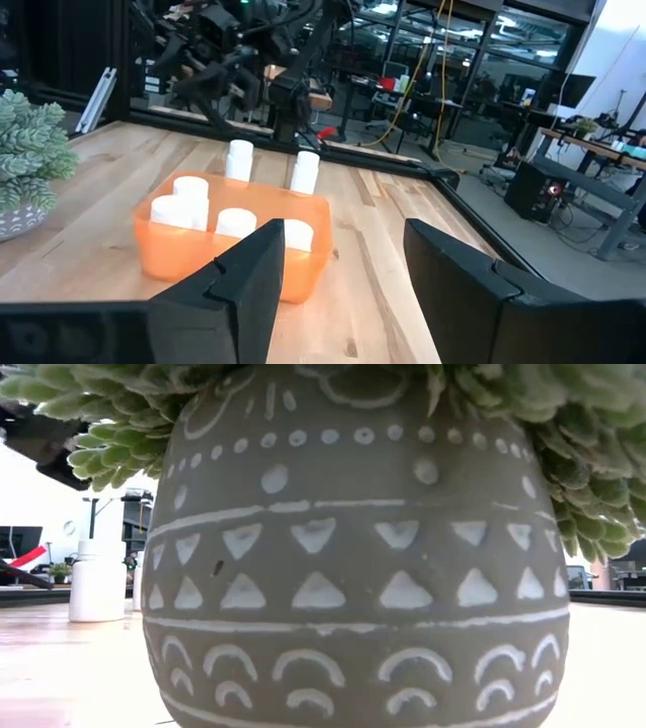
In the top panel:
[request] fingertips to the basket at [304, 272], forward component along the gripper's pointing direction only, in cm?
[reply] 16.2 cm
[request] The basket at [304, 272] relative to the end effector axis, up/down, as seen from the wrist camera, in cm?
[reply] 13.1 cm down
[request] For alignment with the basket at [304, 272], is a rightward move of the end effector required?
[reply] no
